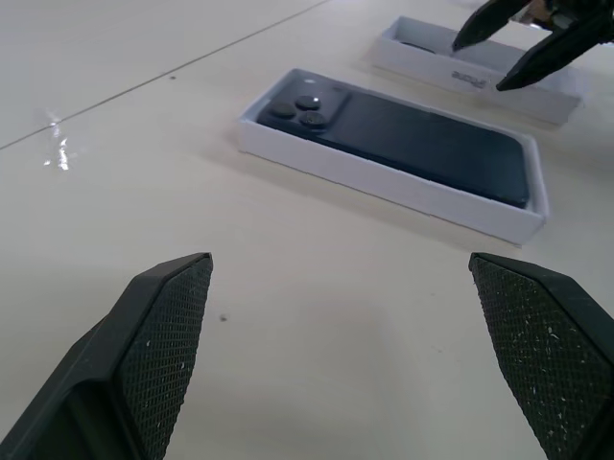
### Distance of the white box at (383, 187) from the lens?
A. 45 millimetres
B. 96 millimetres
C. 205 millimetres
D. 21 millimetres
C.

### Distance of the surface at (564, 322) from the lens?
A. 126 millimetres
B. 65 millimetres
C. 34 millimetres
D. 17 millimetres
B.

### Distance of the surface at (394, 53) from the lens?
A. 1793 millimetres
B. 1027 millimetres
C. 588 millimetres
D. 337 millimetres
D.

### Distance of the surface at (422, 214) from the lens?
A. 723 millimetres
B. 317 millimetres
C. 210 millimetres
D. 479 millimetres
C.

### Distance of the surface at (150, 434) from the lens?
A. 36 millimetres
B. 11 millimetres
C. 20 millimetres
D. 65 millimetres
D.

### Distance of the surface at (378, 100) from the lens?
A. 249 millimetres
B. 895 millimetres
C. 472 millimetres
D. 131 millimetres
A.

